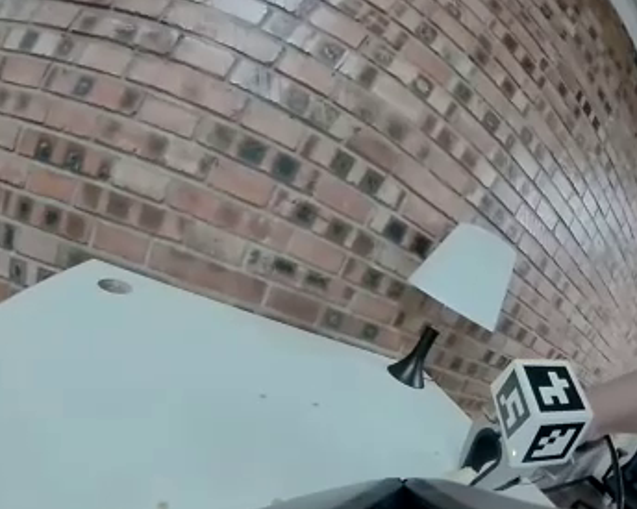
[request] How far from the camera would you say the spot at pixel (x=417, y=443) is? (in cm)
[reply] It's roughly 32.3 cm from the lens.
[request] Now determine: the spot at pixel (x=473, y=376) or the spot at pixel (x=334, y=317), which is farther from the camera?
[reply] The spot at pixel (x=473, y=376), by depth.
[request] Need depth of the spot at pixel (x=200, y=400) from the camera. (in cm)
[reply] It's roughly 27.4 cm from the lens.
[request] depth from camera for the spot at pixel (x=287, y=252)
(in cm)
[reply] The depth is 59.6 cm.
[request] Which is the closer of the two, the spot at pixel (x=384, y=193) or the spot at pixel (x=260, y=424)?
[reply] The spot at pixel (x=260, y=424) is closer to the camera.
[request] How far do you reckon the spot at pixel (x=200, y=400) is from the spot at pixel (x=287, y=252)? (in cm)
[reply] Around 36.2 cm.
